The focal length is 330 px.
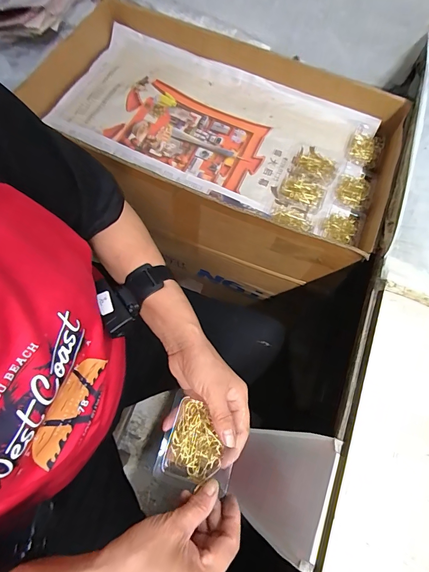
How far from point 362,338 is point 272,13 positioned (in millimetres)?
631

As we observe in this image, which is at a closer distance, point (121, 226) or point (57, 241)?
point (57, 241)

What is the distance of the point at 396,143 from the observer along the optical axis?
1.803ft

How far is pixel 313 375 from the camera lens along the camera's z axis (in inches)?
36.09

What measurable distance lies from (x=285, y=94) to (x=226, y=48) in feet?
0.44

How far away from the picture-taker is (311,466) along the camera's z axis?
1.176 ft

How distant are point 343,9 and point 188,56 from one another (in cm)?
28.5

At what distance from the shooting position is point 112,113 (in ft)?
1.94

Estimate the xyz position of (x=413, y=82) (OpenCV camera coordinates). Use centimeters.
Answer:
(38.3, -39.2, 64.0)

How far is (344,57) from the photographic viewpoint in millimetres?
658

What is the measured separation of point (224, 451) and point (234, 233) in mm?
311

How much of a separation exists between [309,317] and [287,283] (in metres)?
0.37

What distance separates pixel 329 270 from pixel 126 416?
0.71m

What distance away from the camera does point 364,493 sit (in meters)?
0.32

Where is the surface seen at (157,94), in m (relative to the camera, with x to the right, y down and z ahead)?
(-0.106, -0.355, 0.619)

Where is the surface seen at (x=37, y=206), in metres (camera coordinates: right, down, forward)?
(-0.149, -0.066, 0.280)

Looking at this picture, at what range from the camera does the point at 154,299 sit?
38.0 centimetres

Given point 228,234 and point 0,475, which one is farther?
point 228,234

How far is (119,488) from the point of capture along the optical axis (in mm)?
586

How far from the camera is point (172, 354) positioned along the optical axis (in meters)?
0.38

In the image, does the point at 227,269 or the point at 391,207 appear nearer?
the point at 391,207

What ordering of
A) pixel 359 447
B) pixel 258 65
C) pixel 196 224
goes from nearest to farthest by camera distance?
pixel 359 447
pixel 196 224
pixel 258 65

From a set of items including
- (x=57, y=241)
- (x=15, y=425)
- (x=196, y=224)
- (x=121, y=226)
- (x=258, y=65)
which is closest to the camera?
(x=15, y=425)
